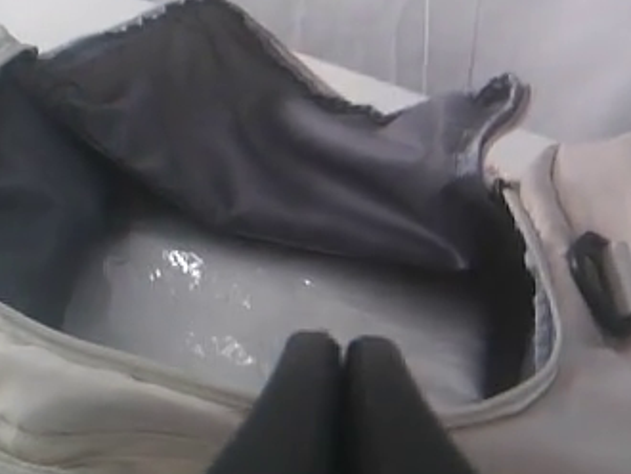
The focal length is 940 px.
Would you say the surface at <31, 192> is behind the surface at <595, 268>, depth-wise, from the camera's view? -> yes
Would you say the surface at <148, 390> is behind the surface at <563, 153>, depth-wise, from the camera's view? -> no
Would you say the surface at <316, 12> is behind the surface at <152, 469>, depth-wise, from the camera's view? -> yes
